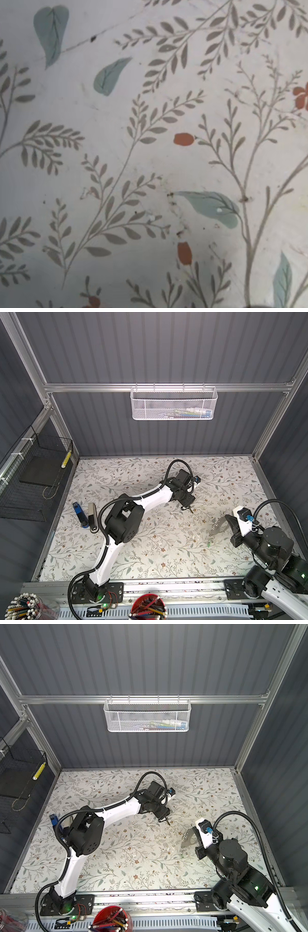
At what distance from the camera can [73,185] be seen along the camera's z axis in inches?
6.20

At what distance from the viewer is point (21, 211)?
160mm

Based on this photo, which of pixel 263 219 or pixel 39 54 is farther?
pixel 39 54

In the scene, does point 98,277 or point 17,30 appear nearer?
point 98,277

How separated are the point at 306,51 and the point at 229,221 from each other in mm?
88

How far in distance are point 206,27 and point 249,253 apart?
0.107 metres

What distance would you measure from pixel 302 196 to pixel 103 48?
0.120 meters

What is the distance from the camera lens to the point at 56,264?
152 mm

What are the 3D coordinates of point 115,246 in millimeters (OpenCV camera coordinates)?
(-17, 40, 149)

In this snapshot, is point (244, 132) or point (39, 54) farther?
point (39, 54)

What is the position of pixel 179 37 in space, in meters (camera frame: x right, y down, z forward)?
(0.014, -0.056, 0.162)

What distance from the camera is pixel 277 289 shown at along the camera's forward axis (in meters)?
0.132

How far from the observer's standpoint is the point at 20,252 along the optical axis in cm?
15.6

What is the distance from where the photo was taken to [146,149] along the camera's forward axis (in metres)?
0.155

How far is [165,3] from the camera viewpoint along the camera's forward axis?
0.548ft

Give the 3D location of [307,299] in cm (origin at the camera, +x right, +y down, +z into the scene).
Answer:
(6.9, 6.1, 12.9)

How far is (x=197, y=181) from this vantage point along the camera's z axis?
148mm

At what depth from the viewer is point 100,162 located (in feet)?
0.516

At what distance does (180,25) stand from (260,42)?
0.137ft

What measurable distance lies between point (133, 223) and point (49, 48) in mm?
95

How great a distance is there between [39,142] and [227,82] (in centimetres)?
9.7
